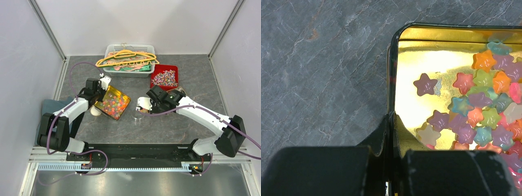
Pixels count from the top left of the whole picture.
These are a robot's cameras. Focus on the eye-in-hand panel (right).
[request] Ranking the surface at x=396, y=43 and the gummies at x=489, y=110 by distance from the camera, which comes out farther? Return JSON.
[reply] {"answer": "gummies at x=489, y=110"}
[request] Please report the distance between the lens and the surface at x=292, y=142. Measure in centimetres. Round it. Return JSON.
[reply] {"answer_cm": 24}
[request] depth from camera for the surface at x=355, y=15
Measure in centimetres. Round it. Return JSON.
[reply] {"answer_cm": 21}
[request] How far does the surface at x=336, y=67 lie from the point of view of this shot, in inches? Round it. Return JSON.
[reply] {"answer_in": 9}
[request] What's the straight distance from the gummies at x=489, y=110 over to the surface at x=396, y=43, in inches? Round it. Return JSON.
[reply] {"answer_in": 4}
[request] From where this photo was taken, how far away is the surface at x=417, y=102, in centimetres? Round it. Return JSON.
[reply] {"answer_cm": 16}
